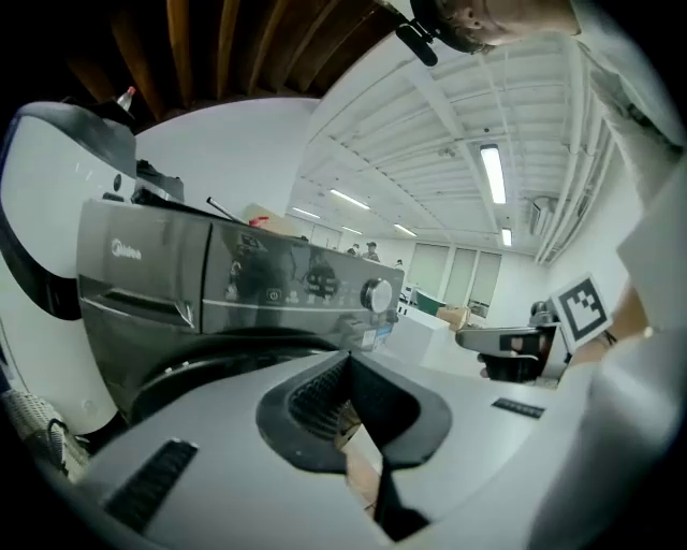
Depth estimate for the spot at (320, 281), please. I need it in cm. roughly 23.9 cm
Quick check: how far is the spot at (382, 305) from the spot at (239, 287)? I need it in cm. roughly 25.2 cm
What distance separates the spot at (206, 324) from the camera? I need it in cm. roughly 15.7 cm
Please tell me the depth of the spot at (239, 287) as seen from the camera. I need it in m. roughly 0.176 m
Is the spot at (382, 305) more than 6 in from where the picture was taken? yes
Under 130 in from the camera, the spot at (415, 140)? yes
